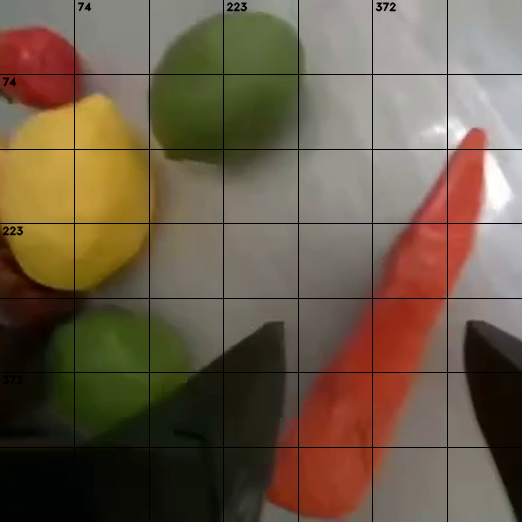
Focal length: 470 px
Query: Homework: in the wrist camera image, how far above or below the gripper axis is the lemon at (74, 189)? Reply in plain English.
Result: The gripper's vertical error to the lemon at (74, 189), expressed in its own frame, is 1.0 inches up.
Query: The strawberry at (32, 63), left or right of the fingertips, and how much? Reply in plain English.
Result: Centering the tool tip on the strawberry at (32, 63) calls for a sideways translation of 4.8 inches to the left.
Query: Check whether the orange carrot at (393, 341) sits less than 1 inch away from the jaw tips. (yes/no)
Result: no
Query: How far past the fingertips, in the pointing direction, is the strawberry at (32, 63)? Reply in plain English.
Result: Only counting the approach direction, the strawberry at (32, 63) is forward of the fingertip plane by 3.7 inches.
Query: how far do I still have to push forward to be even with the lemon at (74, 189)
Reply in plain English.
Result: Looking down the gripper's axis, the fingertips are behind the lemon at (74, 189) by 2.3 inches.
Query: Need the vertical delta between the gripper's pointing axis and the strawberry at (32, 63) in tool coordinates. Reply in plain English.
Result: Relative to where the jaws point in the wrist view, the strawberry at (32, 63) is 2.6 inches up.
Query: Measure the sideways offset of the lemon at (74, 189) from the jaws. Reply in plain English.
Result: Measured left/right from the fingertips, the lemon at (74, 189) sits 3.8 inches to the left.
